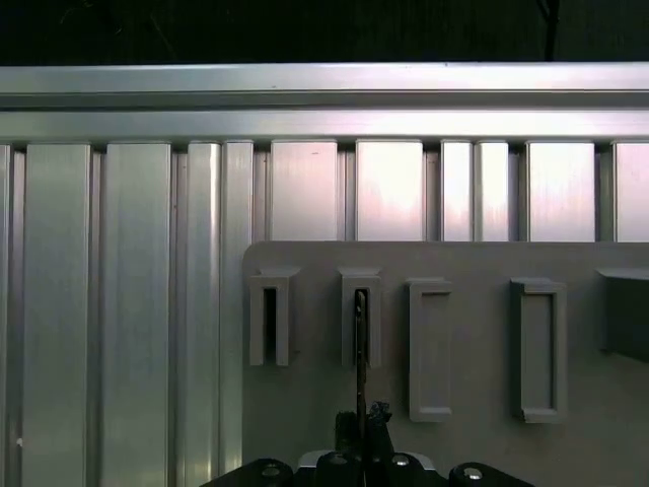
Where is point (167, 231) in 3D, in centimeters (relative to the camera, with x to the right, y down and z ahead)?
(-7.2, -0.8, 18.8)

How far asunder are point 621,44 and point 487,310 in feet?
3.78

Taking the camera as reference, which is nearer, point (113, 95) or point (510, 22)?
point (113, 95)

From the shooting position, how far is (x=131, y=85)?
7.32 inches

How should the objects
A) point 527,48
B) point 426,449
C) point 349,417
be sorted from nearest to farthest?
point 349,417
point 426,449
point 527,48

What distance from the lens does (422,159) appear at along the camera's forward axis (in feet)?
0.61

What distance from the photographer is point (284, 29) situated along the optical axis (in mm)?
971

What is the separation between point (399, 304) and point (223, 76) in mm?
132

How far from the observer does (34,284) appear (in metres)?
0.19

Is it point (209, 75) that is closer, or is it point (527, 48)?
point (209, 75)

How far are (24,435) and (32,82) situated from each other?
0.17 m

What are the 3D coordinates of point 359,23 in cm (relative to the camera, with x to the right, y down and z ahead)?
(8.9, -54.5, 96.8)

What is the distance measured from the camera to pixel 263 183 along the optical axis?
0.620ft

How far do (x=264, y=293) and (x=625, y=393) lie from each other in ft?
0.54

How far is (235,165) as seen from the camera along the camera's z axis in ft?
0.61

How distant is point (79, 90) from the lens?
18.7 centimetres

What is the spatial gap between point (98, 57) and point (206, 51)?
0.881 ft

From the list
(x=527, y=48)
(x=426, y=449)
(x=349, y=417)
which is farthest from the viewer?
(x=527, y=48)

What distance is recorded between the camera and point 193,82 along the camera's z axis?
0.19m

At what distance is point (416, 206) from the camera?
18.5cm

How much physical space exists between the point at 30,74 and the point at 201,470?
0.662 feet

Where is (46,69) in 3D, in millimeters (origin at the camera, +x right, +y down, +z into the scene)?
(-130, -84, 186)

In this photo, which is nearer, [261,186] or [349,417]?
[349,417]
